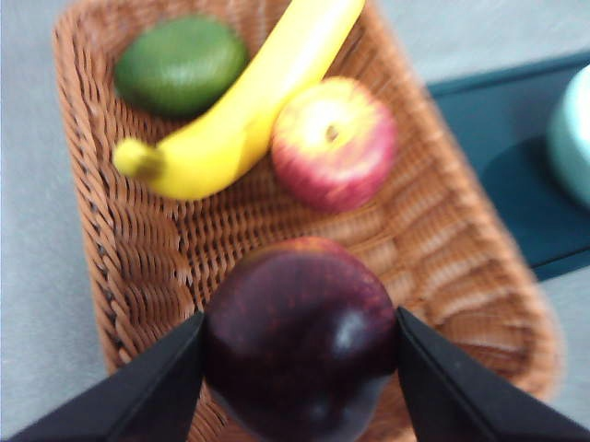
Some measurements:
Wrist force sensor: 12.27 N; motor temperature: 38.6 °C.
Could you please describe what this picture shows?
A gripper holds a round, dark purple object over a brown woven basket containing a banana, a red and yellow apple and a dark green fruit, with part of a dark teal tray to the right.

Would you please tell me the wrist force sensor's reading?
The wrist force sensor reads 12.27 N.

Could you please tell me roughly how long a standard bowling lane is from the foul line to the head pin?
It is about 18.3 metres (60 feet) long.

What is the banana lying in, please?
A brown woven basket.

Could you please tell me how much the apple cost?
Sorry, I can't tell from the photo.

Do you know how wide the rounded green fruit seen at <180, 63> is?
7.2cm

